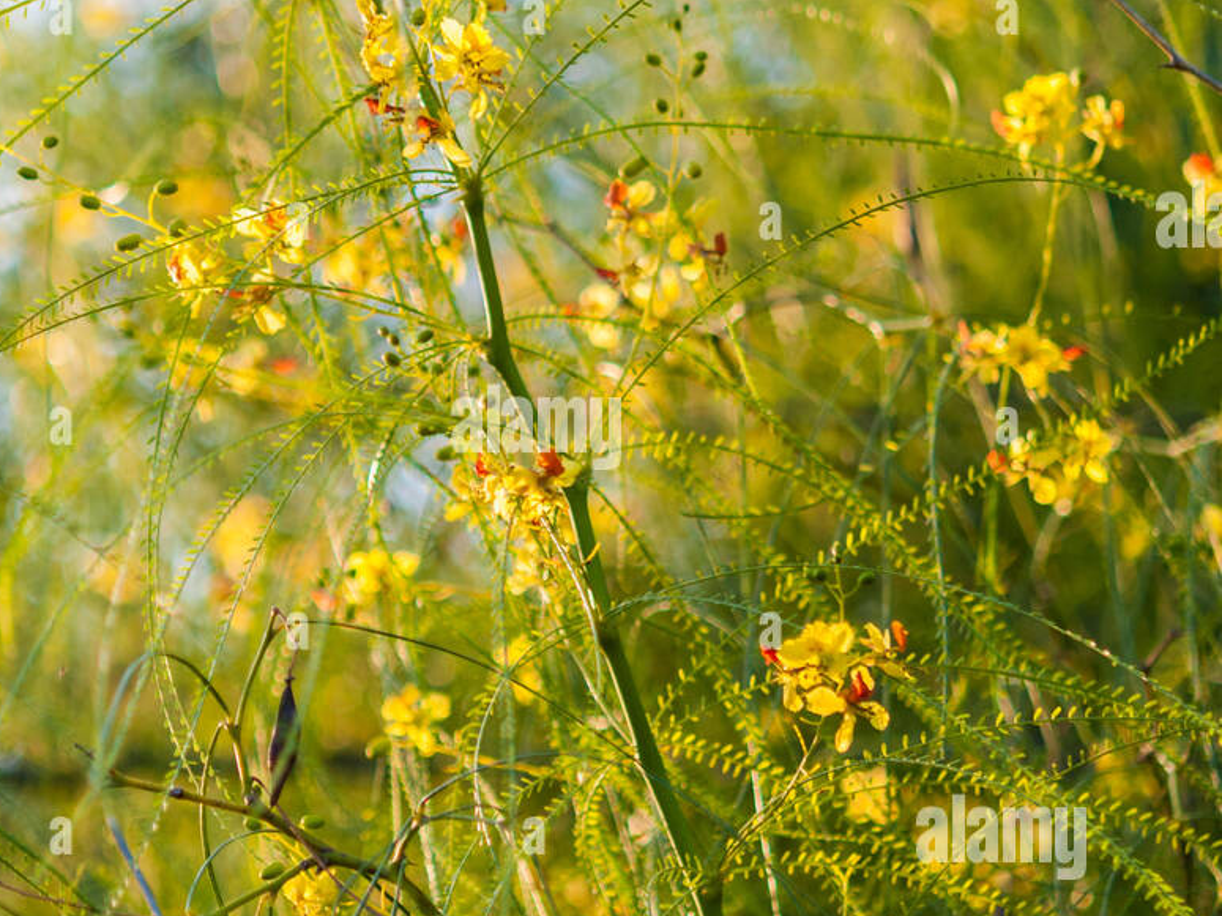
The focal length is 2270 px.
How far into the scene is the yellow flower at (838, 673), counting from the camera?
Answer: 66.4 centimeters.
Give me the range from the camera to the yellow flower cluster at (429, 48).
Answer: 65.9 centimeters.
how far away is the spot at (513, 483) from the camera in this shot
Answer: 64.9 centimeters.
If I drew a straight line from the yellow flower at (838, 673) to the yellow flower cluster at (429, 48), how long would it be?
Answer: 21.7 centimeters.
